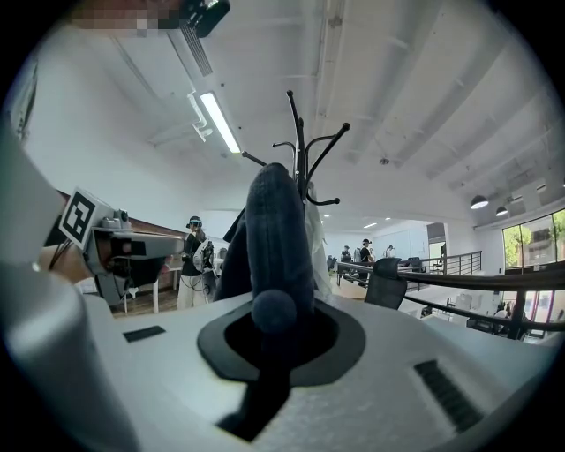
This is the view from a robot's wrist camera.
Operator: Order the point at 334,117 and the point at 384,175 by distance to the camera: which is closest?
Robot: point at 334,117
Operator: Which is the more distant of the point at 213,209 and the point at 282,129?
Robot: point at 213,209
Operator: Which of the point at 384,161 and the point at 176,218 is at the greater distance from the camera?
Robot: point at 176,218
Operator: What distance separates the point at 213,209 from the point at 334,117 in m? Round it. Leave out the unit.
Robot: 3.6
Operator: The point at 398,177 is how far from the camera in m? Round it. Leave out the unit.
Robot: 3.0
